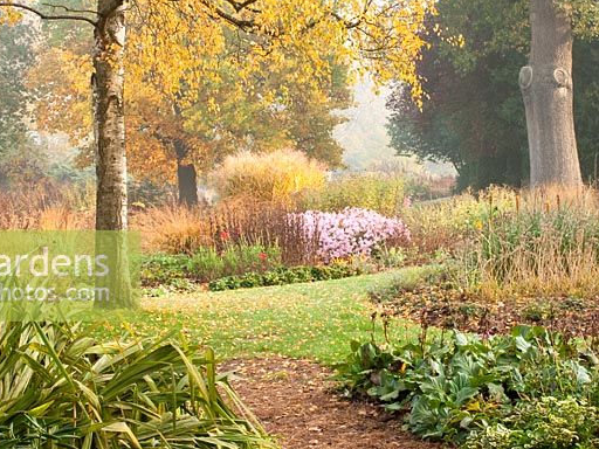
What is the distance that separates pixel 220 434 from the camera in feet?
9.74

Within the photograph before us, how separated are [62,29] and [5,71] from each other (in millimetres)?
3661

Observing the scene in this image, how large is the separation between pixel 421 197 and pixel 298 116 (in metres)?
8.59

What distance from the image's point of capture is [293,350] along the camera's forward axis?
6.23 m

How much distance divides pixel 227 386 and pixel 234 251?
8.33m

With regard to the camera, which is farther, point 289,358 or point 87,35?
point 87,35

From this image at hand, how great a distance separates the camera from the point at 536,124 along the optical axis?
1682 centimetres

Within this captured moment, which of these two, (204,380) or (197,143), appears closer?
(204,380)

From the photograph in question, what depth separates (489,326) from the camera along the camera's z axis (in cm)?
637

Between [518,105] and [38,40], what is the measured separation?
19.9 metres

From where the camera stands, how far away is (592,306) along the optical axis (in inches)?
273

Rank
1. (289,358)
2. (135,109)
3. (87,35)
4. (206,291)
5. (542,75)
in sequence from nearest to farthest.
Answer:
(289,358) → (206,291) → (542,75) → (135,109) → (87,35)

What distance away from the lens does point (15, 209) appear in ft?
46.8

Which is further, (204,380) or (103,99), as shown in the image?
(103,99)

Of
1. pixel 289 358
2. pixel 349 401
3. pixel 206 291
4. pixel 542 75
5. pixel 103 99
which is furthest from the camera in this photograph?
pixel 542 75

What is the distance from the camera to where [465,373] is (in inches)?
171

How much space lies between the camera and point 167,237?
1312cm

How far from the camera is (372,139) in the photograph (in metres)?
63.2

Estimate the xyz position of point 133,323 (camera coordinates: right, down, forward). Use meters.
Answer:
(-1.29, 0.77, 7.03)

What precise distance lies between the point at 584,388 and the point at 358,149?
5912 centimetres

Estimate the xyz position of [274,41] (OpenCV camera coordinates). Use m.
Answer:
(-0.23, -1.69, 8.24)

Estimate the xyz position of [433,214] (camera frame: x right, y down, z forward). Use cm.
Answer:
(204, -15, 1358)

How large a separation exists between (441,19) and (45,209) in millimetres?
9677
